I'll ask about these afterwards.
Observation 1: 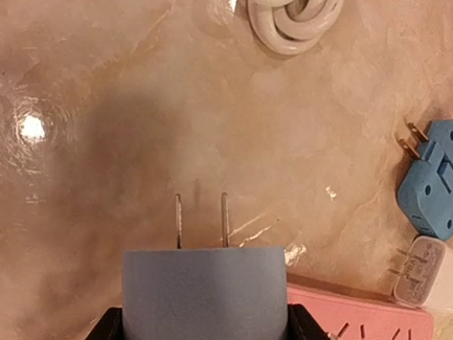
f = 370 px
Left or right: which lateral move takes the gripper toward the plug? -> right
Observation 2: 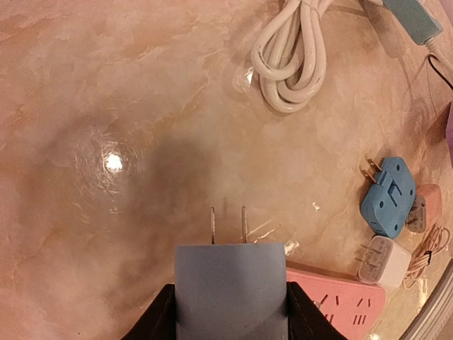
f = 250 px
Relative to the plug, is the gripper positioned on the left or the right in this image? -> left
